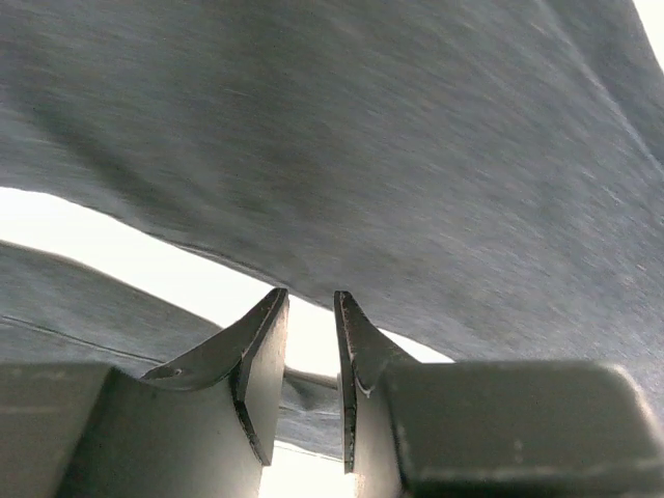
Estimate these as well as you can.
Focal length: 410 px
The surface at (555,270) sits 19 centimeters from the camera.
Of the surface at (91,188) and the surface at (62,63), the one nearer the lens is the surface at (62,63).
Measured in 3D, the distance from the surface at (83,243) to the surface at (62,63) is 9 centimeters.
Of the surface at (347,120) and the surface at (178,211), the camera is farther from the surface at (178,211).
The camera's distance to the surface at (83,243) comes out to 20 centimeters.
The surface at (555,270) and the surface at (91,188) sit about 21 centimeters from each other.
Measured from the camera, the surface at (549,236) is 18 centimeters away.
